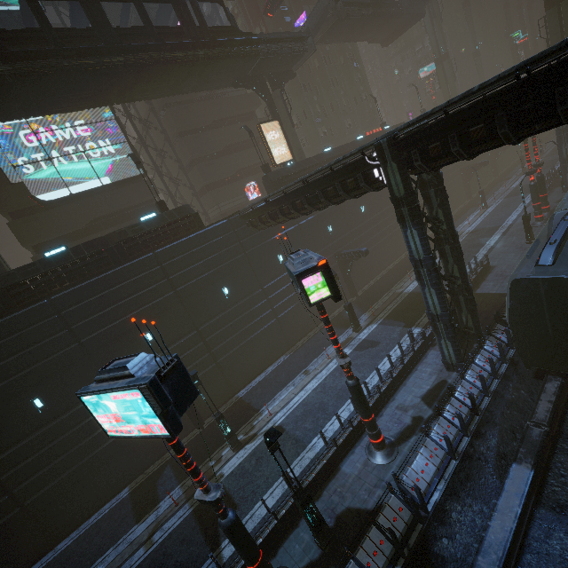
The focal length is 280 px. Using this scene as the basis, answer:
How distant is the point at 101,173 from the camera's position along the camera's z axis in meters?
25.7

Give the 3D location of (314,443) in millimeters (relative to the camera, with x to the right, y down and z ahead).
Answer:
(1559, 8112, 14461)

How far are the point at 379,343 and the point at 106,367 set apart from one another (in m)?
17.1

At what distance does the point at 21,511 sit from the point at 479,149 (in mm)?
26278

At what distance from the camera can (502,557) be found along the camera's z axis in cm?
838

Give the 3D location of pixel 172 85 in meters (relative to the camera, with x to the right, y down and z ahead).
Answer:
(-8.98, -15.99, 22.89)

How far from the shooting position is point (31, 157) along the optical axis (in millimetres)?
22938

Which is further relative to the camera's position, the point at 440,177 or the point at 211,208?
the point at 211,208

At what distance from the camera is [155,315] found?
18.5 m

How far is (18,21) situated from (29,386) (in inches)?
1073

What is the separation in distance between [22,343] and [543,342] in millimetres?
24922

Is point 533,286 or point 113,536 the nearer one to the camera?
point 533,286

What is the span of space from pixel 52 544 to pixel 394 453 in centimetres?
1890

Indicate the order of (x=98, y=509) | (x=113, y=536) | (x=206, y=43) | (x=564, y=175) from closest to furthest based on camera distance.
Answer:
1. (x=113, y=536)
2. (x=98, y=509)
3. (x=206, y=43)
4. (x=564, y=175)

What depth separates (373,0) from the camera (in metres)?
32.8

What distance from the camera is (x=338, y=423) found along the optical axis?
1495 centimetres

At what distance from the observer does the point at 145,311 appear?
710 inches

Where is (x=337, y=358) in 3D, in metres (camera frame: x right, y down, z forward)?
(2.15, 3.01, 11.39)

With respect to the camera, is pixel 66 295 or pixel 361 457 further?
pixel 66 295

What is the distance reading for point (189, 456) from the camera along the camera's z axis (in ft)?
25.6

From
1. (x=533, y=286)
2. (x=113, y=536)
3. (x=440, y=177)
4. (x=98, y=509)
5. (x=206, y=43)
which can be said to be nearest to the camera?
(x=533, y=286)

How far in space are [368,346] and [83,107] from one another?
26761mm

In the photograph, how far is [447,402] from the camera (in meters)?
12.5
